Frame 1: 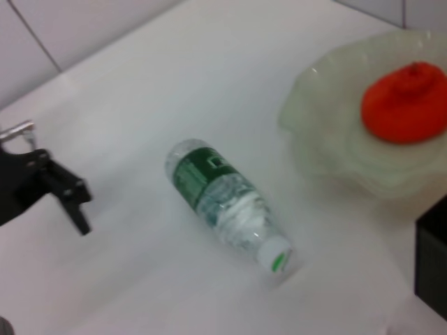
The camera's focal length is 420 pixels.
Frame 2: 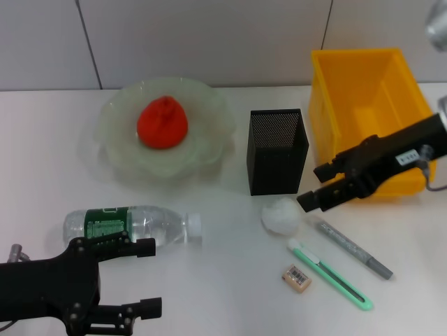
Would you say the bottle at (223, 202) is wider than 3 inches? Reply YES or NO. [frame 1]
NO
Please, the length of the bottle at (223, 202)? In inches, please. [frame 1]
roughly 6.9 inches
